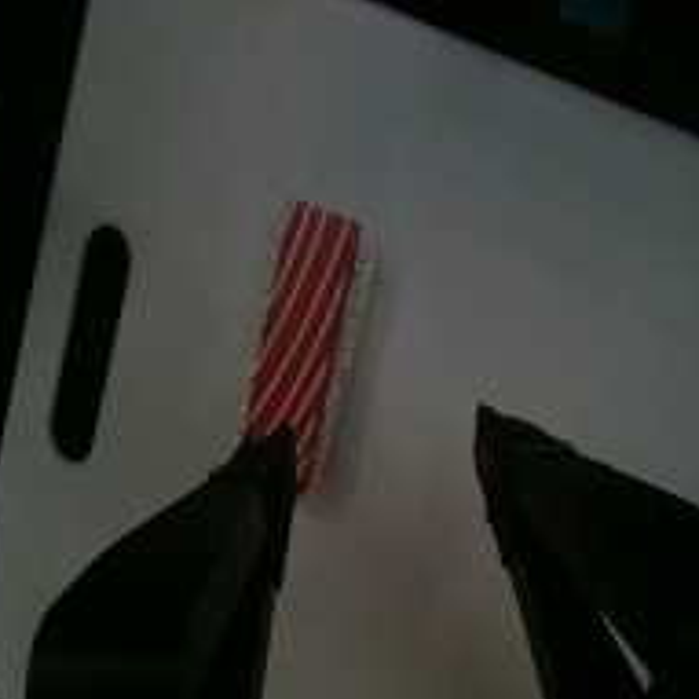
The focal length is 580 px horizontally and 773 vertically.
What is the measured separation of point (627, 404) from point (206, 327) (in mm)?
173

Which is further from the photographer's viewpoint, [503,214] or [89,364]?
[89,364]

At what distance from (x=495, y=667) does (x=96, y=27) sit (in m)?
0.27

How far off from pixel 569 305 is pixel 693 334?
4.5 cm

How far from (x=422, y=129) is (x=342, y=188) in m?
0.04

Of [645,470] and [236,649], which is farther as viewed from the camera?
[645,470]

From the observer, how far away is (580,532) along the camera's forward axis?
3.54 inches

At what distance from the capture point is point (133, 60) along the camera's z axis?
10.12 inches

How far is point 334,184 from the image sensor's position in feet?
0.78

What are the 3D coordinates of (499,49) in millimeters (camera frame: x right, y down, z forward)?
(57, -86, 222)

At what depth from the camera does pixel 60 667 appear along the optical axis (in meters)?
0.07

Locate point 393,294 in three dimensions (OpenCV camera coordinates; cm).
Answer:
(1.8, -1.7, 23.3)

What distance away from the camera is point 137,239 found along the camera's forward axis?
259 millimetres

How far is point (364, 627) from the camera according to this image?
240 millimetres

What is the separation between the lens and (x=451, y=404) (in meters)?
0.23

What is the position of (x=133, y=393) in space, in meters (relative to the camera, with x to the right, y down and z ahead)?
(-0.099, 0.015, 0.262)

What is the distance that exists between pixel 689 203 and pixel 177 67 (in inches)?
8.25

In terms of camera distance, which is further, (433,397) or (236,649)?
(433,397)

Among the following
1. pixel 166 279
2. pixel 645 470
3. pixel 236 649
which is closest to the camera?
pixel 236 649

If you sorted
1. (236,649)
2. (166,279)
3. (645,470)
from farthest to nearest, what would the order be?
(166,279) > (645,470) > (236,649)

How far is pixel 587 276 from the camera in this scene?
21.6 centimetres

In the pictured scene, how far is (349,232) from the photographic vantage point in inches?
8.56

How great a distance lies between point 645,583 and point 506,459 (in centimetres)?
4.7
